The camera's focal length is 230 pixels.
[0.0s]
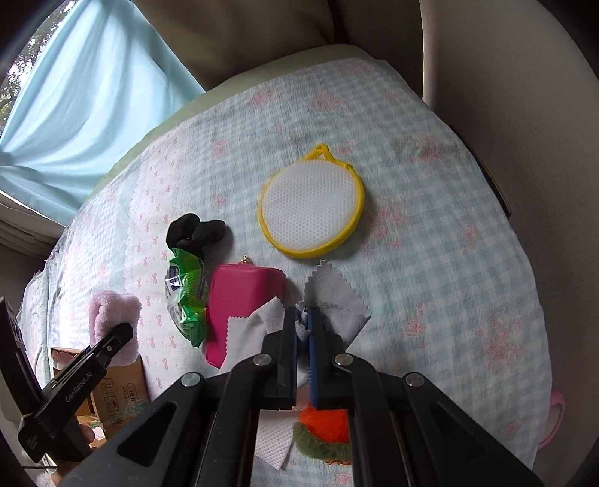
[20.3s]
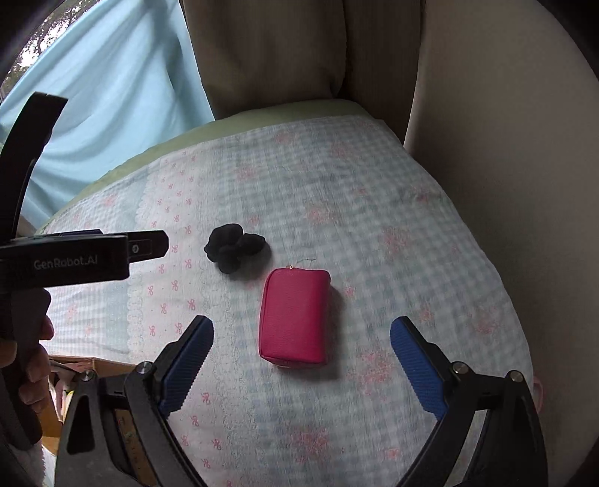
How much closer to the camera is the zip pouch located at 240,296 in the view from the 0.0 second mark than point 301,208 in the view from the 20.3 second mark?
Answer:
13.5 cm
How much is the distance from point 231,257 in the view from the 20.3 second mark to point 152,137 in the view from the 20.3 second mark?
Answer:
76.1 cm
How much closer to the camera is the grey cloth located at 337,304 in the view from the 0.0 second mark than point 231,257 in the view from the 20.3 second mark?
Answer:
15.0 cm
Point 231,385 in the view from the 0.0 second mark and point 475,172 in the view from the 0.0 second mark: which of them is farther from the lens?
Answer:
point 475,172 in the view from the 0.0 second mark
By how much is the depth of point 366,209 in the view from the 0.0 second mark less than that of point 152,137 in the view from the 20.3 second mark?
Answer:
44.1 cm
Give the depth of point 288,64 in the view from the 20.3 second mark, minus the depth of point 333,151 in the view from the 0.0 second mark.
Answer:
15.9 cm
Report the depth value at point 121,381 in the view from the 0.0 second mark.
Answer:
21.2 cm
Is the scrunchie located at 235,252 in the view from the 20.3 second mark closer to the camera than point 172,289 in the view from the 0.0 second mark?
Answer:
no
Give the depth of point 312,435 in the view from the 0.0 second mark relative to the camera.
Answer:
12.2 cm
